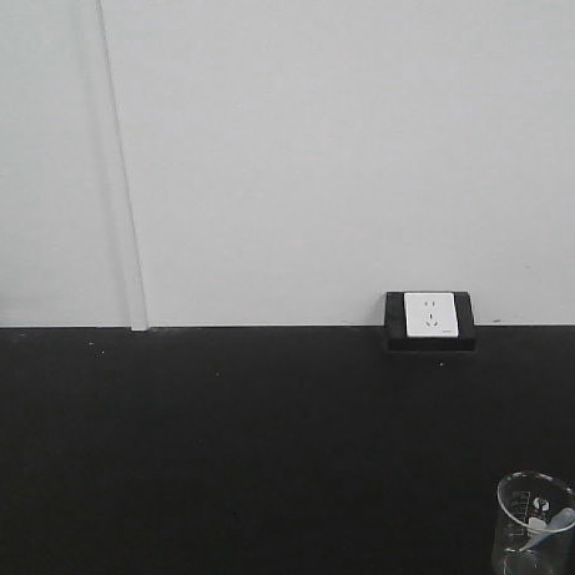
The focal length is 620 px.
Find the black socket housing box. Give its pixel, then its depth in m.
(414, 321), 1.027 m
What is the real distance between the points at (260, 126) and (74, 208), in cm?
34.2
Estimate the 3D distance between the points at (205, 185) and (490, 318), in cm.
54.0
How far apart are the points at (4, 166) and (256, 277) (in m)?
0.442
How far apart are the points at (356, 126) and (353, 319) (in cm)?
33.6
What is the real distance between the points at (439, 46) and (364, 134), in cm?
16.9
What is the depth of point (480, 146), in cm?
97.9
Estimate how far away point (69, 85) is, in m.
0.933
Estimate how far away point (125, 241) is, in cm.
102.9
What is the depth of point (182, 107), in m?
0.946
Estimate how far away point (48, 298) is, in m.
1.086
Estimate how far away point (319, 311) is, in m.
1.096
